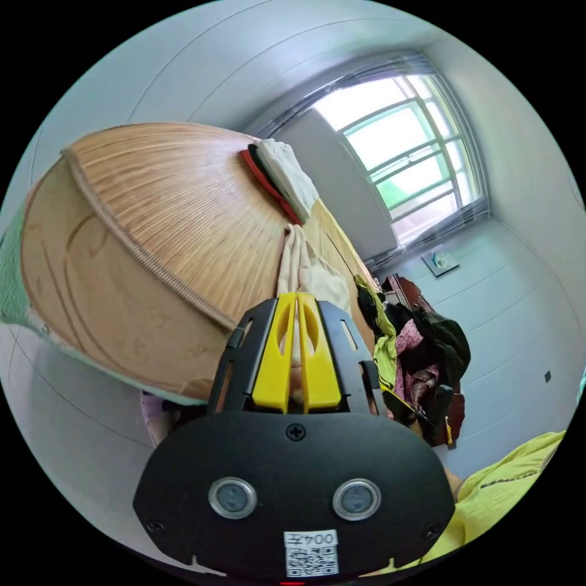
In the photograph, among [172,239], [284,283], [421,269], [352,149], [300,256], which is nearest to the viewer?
[172,239]

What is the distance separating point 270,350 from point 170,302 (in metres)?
0.127

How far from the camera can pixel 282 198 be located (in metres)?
0.496

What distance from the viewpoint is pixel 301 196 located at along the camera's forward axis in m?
0.545

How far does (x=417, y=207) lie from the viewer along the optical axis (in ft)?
6.593

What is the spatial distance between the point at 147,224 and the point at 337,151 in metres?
2.343

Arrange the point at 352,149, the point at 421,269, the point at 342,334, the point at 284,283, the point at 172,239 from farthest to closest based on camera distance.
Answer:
the point at 421,269 → the point at 352,149 → the point at 284,283 → the point at 172,239 → the point at 342,334

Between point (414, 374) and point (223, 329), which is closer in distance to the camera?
point (223, 329)

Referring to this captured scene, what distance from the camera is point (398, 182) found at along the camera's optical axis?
1842 millimetres

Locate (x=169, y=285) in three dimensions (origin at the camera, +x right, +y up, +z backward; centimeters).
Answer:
(-12.0, 1.2, -13.9)

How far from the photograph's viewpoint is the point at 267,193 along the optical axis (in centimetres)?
46.8

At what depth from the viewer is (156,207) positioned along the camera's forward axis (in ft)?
0.475

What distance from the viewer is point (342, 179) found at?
1.853 meters

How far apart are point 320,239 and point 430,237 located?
265.9cm

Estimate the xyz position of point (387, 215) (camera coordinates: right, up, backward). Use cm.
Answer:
(137.2, 121.0, -214.6)

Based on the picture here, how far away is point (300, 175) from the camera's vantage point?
1.960 ft

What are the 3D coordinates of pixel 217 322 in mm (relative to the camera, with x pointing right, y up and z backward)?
(-82, -26, -173)

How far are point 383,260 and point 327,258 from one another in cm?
240.3

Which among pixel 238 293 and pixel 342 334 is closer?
pixel 342 334

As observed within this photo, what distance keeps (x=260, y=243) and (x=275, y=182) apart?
0.954 feet

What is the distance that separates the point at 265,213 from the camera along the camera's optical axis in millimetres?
391

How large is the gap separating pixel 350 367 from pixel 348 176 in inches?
96.52
